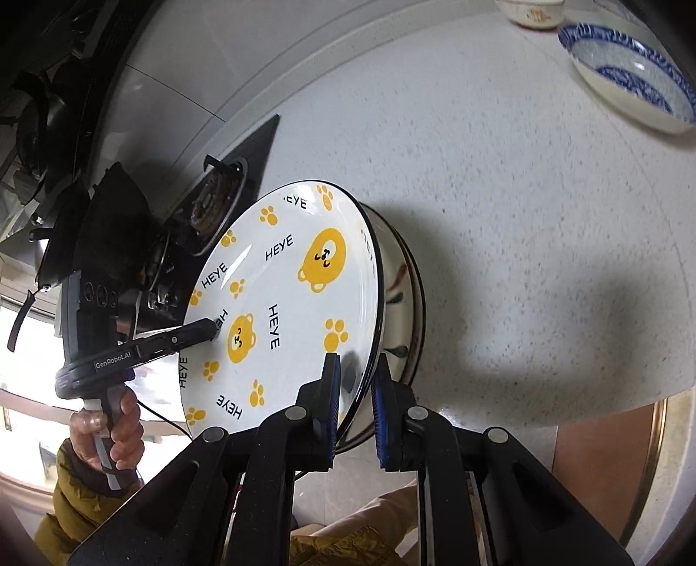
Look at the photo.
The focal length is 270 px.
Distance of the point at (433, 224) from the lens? about 17.1 centimetres
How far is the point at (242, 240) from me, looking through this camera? about 22.9 centimetres
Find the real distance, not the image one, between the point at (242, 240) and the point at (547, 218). about 24.2 centimetres
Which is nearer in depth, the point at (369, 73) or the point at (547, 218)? the point at (547, 218)
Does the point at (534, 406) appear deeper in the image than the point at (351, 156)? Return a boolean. false
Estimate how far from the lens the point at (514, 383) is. about 12.0 centimetres
